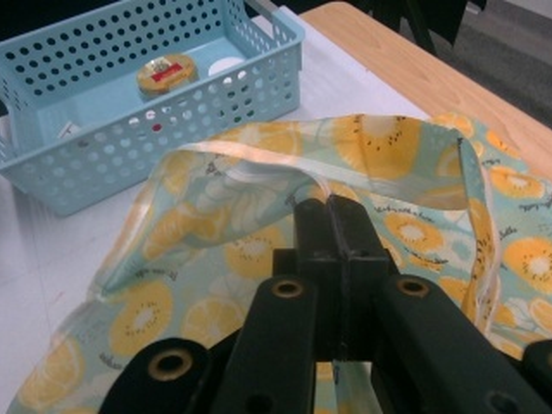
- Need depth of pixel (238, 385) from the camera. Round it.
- 5 centimeters
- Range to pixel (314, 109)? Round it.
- 40 centimeters
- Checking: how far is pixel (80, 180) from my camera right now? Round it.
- 34 centimeters
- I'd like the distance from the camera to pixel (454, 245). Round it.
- 29 centimeters
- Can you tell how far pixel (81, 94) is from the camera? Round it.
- 48 centimeters
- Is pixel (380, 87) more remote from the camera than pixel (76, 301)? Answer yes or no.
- yes
